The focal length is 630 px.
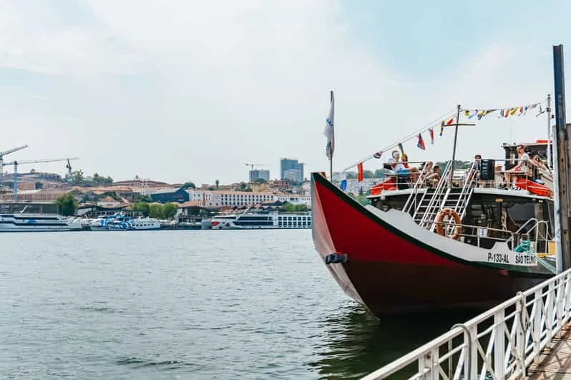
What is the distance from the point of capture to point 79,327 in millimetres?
19141

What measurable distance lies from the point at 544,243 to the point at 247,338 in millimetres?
8502

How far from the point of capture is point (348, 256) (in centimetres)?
1370

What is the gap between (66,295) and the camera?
89.9 ft

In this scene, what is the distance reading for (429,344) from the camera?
4.81m

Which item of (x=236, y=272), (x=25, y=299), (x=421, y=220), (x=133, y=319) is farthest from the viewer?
(x=236, y=272)

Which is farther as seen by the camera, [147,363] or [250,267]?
[250,267]

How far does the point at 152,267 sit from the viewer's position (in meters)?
44.7

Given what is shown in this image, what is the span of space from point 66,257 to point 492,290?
48.0 meters

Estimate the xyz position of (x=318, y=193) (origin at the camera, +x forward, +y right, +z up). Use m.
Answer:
(13.34, 0.69, -0.08)

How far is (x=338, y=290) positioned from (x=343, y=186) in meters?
11.3

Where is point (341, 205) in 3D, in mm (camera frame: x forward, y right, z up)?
(13281, 1180, -316)

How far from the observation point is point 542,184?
17609 millimetres

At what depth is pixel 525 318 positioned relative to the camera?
8.05 meters

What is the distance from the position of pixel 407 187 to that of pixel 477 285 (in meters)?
5.13

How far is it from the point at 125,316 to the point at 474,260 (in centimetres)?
1207

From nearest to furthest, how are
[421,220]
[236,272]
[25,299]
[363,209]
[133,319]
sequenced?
[363,209], [421,220], [133,319], [25,299], [236,272]

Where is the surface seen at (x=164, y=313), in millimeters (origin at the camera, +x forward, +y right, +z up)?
(22016, -4200, -4287)

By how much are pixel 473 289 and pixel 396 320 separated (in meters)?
2.04

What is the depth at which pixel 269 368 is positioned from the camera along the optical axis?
13.6m

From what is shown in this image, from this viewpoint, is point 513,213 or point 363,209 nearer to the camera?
point 363,209

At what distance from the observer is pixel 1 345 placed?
16.4m
